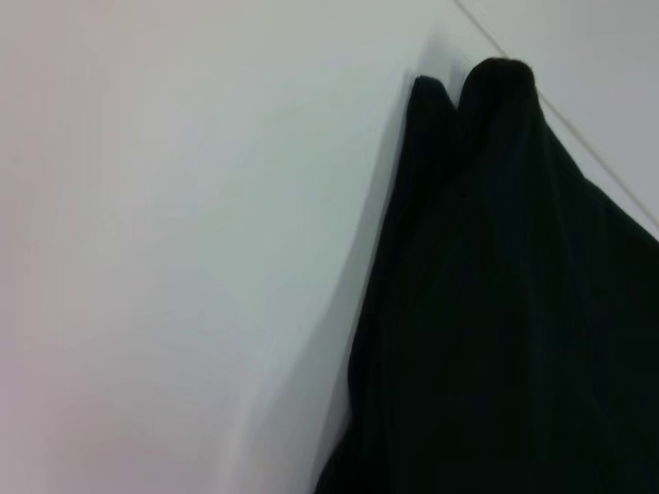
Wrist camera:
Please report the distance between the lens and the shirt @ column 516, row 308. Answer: 10.0 inches
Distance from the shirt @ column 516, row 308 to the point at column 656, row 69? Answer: 13.2 inches
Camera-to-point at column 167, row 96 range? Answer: 7.7 inches
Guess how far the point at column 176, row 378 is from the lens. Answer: 6.8 inches
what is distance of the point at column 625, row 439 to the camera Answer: 12.1 inches
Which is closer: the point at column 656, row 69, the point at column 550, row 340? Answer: the point at column 550, row 340
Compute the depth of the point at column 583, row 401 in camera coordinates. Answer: 11.3 inches
